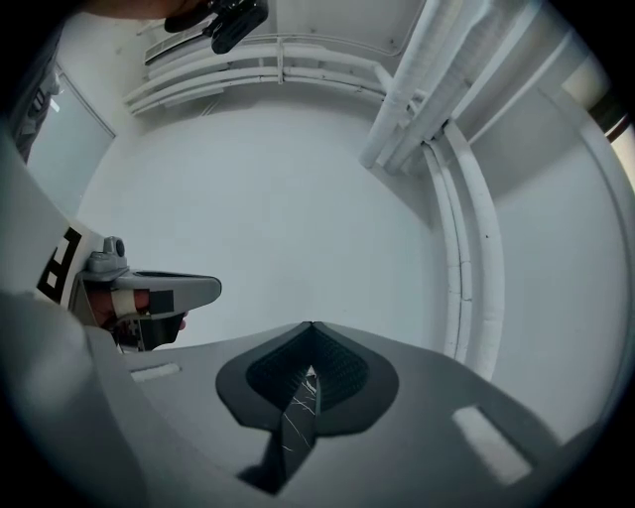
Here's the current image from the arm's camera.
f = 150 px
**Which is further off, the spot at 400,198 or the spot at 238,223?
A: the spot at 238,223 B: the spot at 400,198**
B

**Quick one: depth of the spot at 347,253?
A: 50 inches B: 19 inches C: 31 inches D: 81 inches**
C

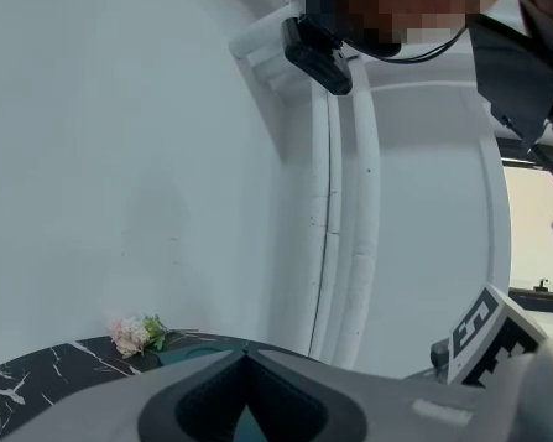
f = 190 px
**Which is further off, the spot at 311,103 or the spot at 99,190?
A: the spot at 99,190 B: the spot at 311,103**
B

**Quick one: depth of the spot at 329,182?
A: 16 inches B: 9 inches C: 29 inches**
C

